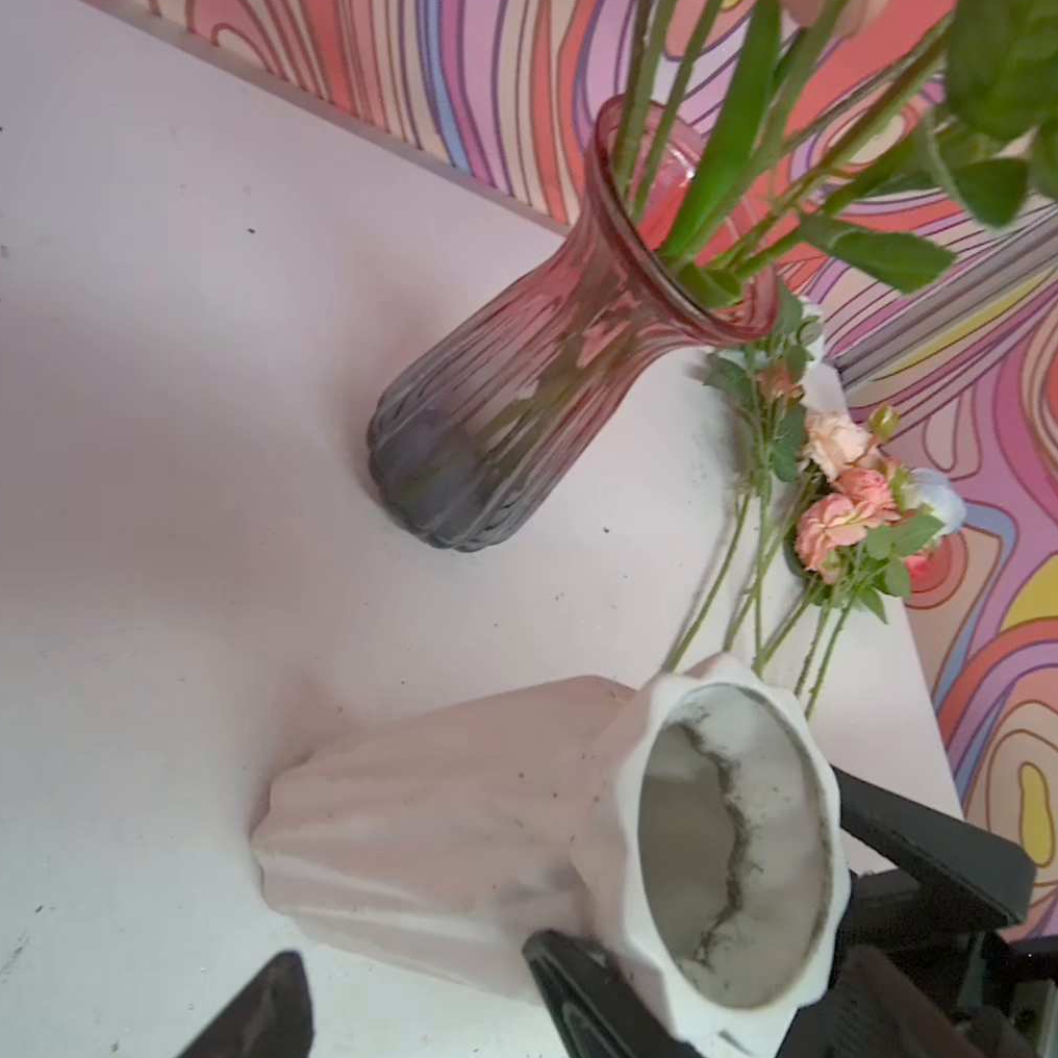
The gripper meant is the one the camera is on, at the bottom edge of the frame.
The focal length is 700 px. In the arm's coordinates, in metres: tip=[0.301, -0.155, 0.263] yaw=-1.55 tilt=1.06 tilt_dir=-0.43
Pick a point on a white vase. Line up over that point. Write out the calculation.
White vase: at (465, 830)
Where the gripper would land: (166, 970)
Gap right in the image ≈ 0.025 m
Gap up in the image ≈ 0.031 m
Image right, in the arm's axes = (cos(yaw), sin(yaw)) = (cos(-1.55), sin(-1.55)) = (0.021, -1.000)
Image up, in the arm's axes = (-sin(yaw), cos(yaw)) = (1.000, 0.021)
Move = gap right × image right + gap up × image up = 0.025 × (0.021, -1.000) + 0.031 × (1.000, 0.021) = (0.032, -0.024) m
Target = tip + move = (0.301, -0.155) + (0.032, -0.024) = (0.333, -0.179) m
Distance to move = √(0.032² + (-0.024)²) = 0.040 m
Lined up before moving (within 0.02 m)? 0.040 ≥ 0.02, so no
